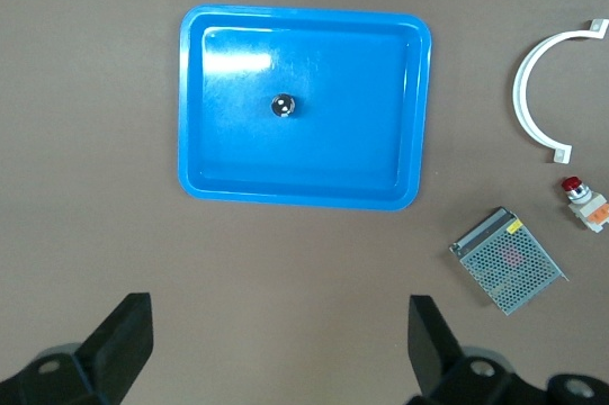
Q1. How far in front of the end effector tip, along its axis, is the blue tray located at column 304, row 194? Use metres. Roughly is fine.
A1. 0.45

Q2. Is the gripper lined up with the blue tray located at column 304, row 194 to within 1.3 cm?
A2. no

